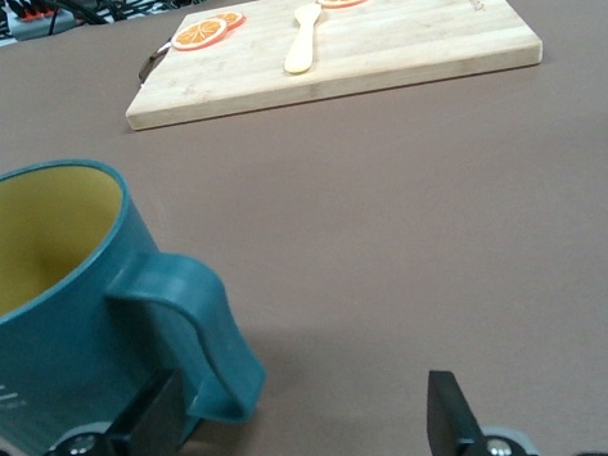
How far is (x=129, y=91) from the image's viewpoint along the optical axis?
0.485 m

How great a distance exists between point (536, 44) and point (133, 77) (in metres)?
0.380

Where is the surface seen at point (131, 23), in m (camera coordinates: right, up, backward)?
(-0.225, 0.268, -0.659)

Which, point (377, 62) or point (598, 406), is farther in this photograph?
point (377, 62)

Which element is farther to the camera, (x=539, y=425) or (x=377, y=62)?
(x=377, y=62)

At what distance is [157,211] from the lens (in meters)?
0.325

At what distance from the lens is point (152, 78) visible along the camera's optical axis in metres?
0.453

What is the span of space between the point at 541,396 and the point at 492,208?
0.356ft

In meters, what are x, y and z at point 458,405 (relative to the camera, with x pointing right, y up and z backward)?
(0.041, -0.047, -0.129)

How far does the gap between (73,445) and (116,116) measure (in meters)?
0.384

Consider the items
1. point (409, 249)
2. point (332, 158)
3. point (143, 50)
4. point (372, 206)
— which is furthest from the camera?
point (143, 50)

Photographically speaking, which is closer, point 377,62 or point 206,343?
point 206,343

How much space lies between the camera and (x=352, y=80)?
14.93 inches

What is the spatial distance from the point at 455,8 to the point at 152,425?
427mm

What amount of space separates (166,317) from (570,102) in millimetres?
292

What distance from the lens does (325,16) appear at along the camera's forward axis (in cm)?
48.5

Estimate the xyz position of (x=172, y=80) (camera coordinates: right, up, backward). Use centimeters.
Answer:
(-11.4, 12.9, -44.0)

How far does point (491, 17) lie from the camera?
0.403 m

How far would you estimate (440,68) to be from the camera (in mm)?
369

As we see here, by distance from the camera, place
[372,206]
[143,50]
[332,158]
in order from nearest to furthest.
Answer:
1. [372,206]
2. [332,158]
3. [143,50]

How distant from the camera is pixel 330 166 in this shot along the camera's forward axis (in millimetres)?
322

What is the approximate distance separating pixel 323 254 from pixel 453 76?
0.200 meters

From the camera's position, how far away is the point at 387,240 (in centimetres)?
25.9
